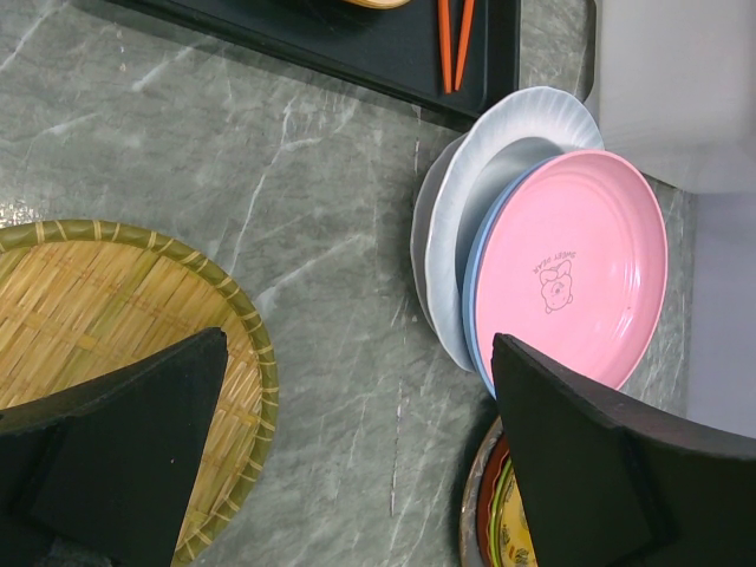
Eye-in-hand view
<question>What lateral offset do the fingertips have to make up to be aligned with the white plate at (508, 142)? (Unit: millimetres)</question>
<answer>Best guess: 89 millimetres to the right.</answer>
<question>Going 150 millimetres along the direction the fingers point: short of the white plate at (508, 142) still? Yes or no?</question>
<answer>Yes</answer>
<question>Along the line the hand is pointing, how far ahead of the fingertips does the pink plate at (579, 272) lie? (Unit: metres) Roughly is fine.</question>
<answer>Approximately 0.16 metres.</answer>
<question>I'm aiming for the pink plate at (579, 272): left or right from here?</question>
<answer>Right, as far as I can tell.</answer>
